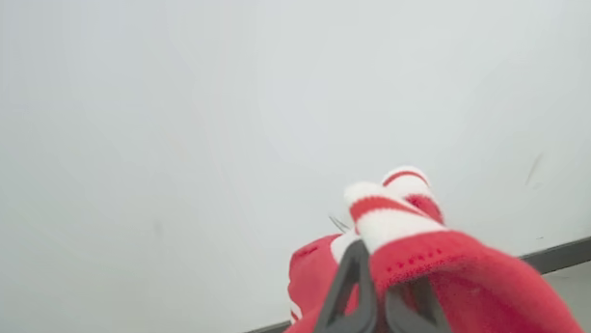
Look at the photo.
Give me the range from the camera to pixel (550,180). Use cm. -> It's about 58.4 cm away.
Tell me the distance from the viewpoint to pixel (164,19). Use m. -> Looks like 0.483 m.
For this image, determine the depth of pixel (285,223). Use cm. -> I'd say 58.2 cm.
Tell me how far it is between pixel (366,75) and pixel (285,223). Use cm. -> Roughly 20.2 cm in a straight line.
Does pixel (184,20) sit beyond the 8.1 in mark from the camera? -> yes
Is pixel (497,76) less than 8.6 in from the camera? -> no
